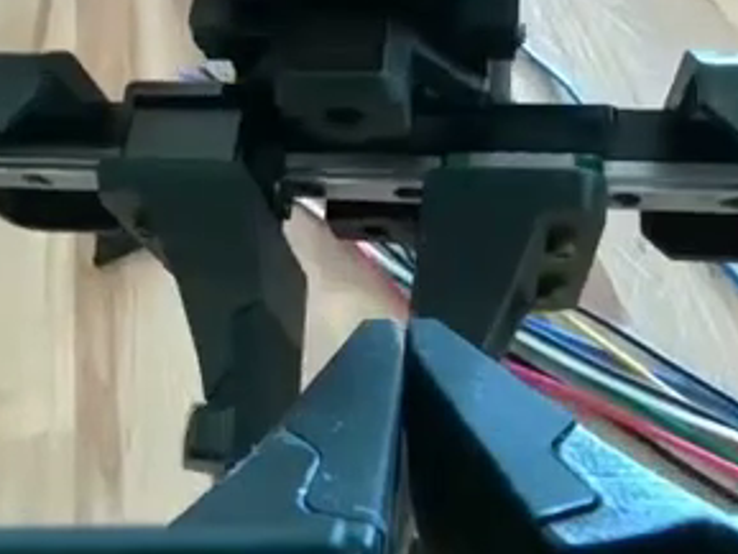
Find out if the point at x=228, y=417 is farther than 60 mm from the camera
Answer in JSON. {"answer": true}
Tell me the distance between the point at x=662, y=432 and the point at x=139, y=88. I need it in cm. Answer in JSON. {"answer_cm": 16.5}
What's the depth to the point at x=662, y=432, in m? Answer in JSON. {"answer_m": 0.231}
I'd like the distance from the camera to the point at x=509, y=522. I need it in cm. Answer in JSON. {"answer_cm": 6.6}
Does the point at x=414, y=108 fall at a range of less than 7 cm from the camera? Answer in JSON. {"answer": false}
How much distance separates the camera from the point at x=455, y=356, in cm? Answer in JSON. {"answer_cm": 9.2}
